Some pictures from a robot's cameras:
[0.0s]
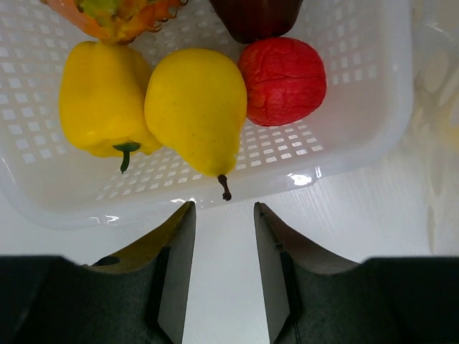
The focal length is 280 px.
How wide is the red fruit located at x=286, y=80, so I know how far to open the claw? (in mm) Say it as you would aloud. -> Fifty-eight millimetres
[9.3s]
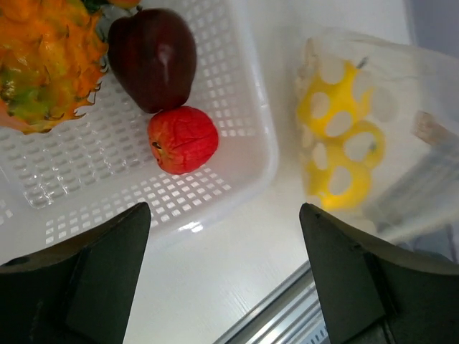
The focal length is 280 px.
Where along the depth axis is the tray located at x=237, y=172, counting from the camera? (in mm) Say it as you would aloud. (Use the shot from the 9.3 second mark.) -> Two hundred seventy-one millimetres
